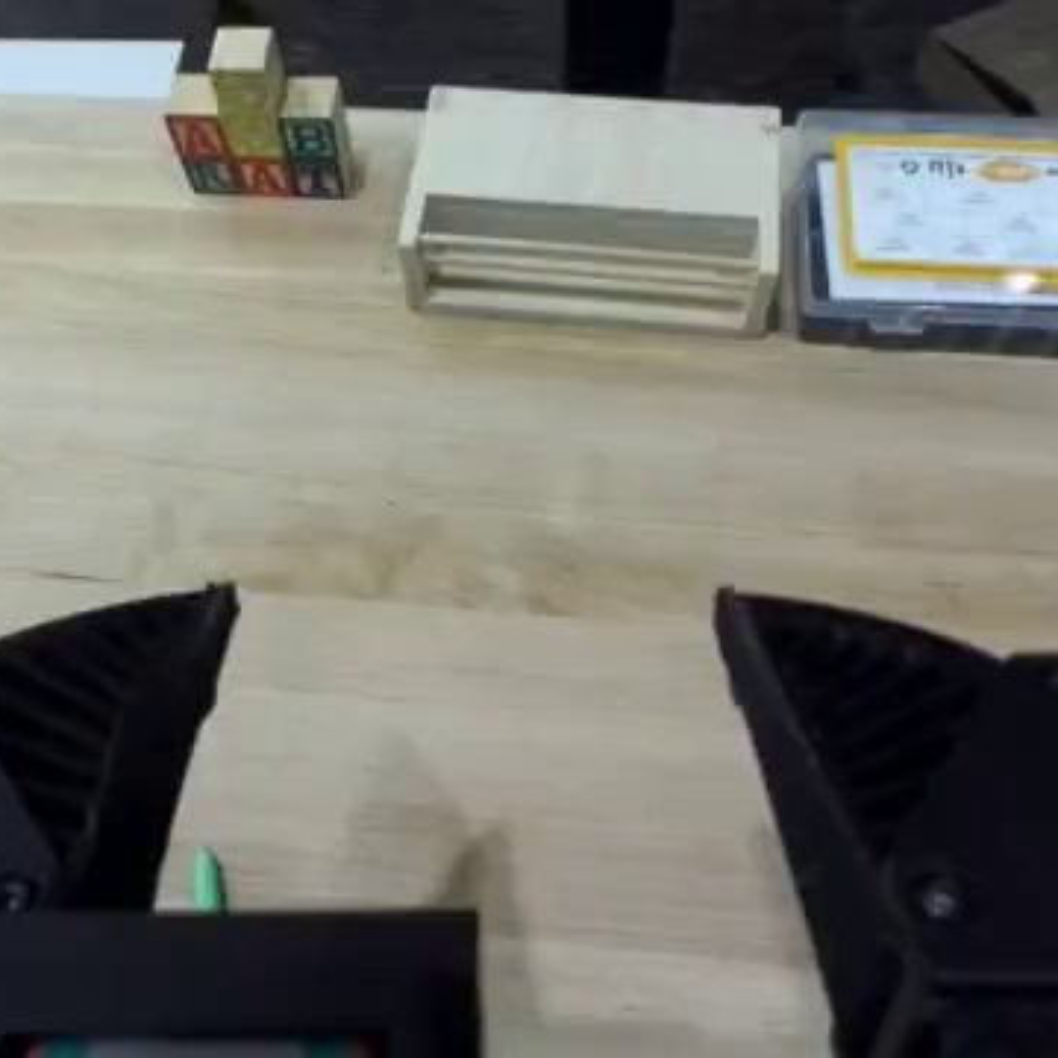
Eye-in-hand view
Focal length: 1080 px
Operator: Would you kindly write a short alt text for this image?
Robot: A black gripper faces a wooden table with toy blocks, a wooden box and a plastic case along its far side.
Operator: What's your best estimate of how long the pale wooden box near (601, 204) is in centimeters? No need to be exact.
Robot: Around 18 cm
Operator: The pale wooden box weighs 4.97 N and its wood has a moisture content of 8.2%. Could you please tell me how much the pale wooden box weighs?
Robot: The pale wooden box weighs 4.97 N.
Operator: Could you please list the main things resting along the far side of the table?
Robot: Letter blocks, wooden box, plastic case, white sheet
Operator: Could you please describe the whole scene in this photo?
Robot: A light wooden tabletop is seen from above, with two black gripper fingers reaching in from the lower left and lower right. Along the far edge sit a small stack of letter blocks, a pale wooden box with an open front, and a clear-lidded plastic case holding a yellow-bordered card. A green pointed object peeks out near the bottom left.
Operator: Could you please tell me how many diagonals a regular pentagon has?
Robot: Five diagonals
